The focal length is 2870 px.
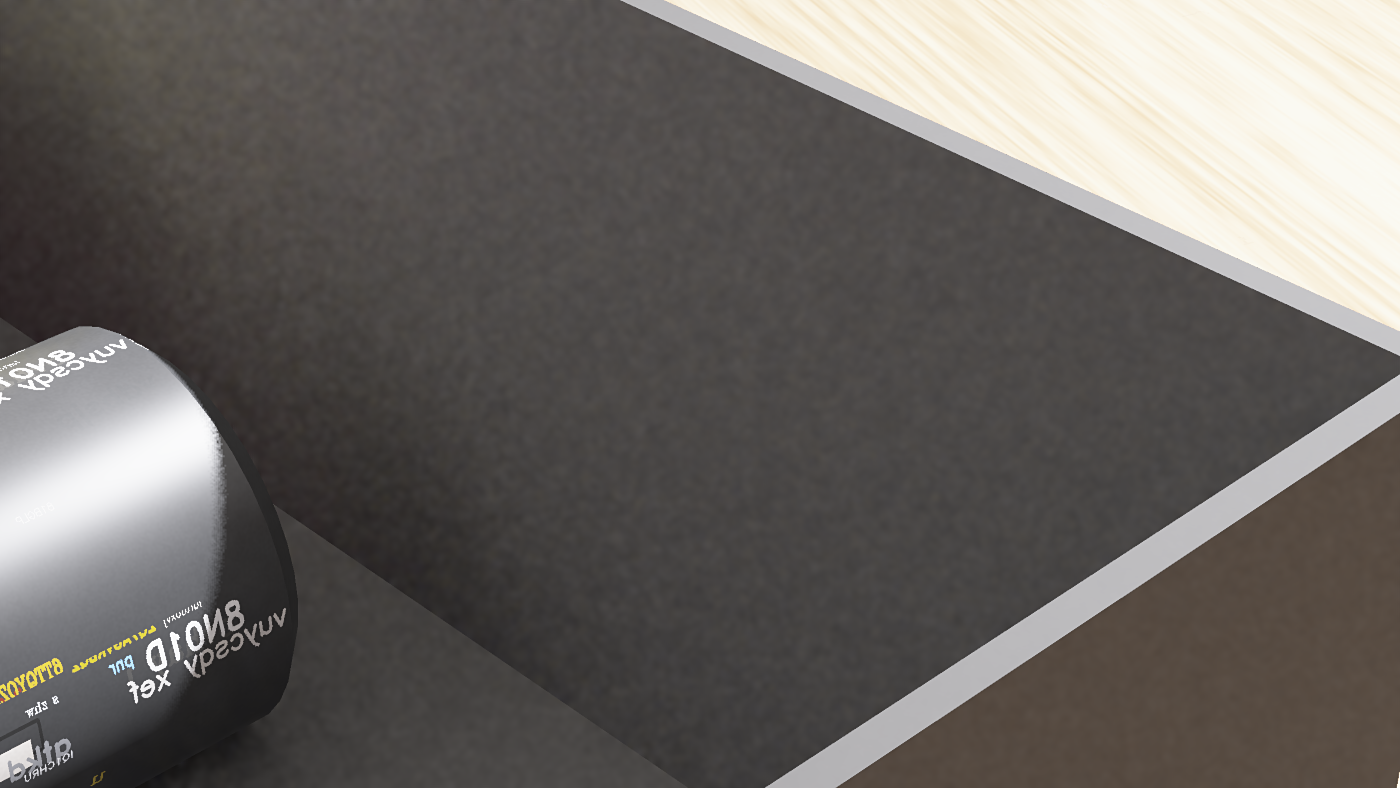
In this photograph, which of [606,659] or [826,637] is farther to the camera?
[606,659]

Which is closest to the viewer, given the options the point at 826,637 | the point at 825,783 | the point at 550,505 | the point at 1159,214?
the point at 825,783

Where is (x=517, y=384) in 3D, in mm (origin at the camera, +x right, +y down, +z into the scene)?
(-36, -2, 564)

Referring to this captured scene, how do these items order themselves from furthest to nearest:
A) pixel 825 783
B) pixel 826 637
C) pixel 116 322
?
pixel 116 322, pixel 826 637, pixel 825 783

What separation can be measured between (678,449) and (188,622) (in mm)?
96

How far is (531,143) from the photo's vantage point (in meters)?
0.53

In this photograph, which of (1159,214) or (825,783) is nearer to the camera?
(825,783)

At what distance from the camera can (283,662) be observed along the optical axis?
1.815 ft

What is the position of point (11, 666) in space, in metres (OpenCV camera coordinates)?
(-0.122, 0.048, 0.508)

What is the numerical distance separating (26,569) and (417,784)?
101 millimetres

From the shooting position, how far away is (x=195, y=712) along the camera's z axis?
542 millimetres

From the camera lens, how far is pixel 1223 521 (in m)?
0.37

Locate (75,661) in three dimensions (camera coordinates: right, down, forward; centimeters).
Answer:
(-11.2, 4.8, 51.6)

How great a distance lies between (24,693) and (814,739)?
14.4 cm

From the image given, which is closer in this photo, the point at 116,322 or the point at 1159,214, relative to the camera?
the point at 116,322

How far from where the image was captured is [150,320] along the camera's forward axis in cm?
66.6

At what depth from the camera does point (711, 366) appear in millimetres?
516

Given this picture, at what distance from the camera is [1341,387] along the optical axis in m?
0.41

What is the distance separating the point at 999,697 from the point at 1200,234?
17.59 inches

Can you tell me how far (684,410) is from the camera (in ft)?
1.73

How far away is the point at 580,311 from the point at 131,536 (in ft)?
0.30

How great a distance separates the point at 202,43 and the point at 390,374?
80 mm

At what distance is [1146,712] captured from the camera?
0.37 meters
